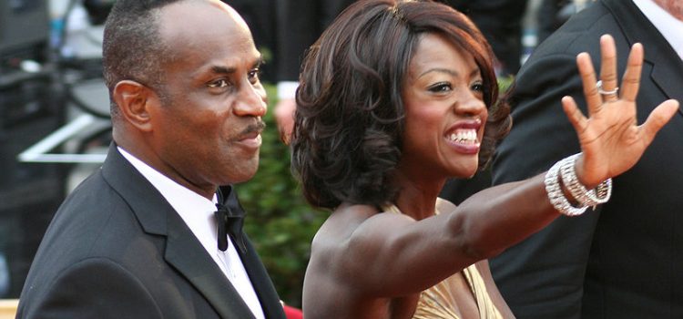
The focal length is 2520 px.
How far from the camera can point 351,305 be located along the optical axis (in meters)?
5.49

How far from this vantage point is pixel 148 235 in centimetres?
502

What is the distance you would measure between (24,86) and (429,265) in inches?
447

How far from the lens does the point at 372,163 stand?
585cm

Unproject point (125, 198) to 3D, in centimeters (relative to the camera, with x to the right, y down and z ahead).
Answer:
(-44, 8, 509)

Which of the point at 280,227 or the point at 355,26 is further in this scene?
the point at 280,227

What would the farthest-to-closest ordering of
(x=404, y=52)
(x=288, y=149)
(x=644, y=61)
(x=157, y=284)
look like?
(x=288, y=149) > (x=644, y=61) > (x=404, y=52) > (x=157, y=284)

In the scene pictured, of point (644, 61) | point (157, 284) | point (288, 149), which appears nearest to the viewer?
point (157, 284)

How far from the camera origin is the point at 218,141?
520 cm

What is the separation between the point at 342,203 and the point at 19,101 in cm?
1024

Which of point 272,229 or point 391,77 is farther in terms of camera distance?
point 272,229

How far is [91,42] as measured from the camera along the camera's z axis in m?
16.3

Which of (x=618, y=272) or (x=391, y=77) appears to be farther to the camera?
(x=618, y=272)

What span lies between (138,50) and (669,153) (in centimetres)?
209

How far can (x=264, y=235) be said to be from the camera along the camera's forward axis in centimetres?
1052

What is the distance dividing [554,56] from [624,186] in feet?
1.53

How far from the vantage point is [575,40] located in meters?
7.11

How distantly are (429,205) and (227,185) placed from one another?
0.55 m

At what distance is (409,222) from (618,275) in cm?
183

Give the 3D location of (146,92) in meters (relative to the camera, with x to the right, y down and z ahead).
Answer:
(-0.40, -0.14, 5.11)

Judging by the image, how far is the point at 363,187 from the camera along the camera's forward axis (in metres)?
5.84

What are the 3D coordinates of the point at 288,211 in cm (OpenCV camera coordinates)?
(-22, 22, 1052)

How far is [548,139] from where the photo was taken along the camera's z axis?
6.99 meters
